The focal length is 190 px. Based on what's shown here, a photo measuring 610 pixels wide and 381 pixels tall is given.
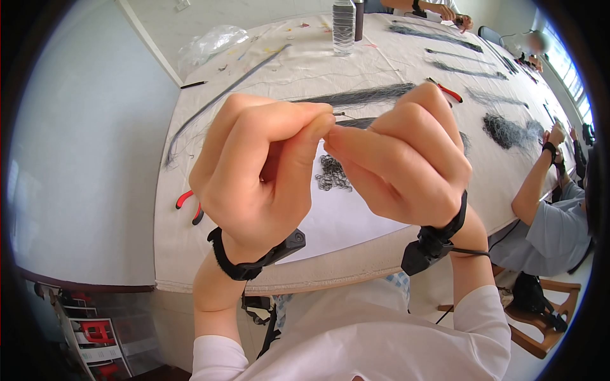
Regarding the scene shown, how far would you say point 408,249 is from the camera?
17.4 centimetres

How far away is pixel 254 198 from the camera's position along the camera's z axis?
0.091m

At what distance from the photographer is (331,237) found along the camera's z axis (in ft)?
1.020

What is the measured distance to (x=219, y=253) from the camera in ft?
0.554

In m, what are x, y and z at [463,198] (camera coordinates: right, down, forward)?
(0.166, 0.008, 0.152)

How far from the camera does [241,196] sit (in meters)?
0.081

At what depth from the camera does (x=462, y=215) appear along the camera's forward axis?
150 mm

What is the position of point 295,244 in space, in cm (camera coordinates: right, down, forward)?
(-1.0, 5.8, 20.7)

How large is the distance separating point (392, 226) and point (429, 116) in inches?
10.51

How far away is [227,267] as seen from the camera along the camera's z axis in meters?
0.164

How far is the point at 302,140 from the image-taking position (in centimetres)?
9.0

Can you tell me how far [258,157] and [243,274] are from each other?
0.135 m

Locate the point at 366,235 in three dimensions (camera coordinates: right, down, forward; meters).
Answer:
(0.101, 0.072, 0.303)

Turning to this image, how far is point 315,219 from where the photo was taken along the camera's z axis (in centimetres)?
32.2
